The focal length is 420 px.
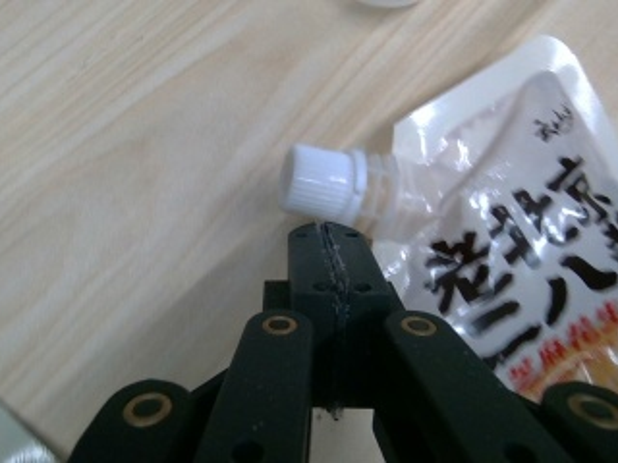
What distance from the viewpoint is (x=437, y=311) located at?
118mm

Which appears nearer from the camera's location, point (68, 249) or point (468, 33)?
point (68, 249)

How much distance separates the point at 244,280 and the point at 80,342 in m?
0.049

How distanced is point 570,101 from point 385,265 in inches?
3.34

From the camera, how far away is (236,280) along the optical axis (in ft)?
0.395

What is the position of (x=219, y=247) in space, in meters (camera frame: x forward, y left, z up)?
(0.122, 0.026, -0.005)

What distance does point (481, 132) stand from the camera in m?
0.134

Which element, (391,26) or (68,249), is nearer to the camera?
(68,249)

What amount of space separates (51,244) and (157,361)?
0.155 ft

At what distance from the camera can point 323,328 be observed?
0.250ft

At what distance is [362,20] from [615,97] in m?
0.086

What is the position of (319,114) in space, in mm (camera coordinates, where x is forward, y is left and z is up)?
(132, -3, 37)

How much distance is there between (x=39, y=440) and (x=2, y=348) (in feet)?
0.090

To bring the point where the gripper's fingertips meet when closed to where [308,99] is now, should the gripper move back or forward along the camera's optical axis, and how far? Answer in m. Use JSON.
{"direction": "forward", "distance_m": 0.019}

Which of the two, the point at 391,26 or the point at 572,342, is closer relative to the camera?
the point at 572,342

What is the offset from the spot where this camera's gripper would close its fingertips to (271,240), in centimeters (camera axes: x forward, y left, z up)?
(1.0, 1.4, 0.5)

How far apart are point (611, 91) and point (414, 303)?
0.322ft

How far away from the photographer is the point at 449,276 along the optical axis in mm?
121

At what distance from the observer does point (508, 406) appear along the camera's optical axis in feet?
0.176

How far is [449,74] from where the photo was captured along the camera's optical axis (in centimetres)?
13.8

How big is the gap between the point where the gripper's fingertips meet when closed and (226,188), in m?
0.037

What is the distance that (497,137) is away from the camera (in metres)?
0.134

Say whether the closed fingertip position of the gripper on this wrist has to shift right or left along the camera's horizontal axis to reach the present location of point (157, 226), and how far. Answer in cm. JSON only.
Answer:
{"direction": "left", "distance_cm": 4.8}

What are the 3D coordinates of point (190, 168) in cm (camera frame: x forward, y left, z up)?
(12.6, 3.6, 1.9)

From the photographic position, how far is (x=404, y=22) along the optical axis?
0.462 feet
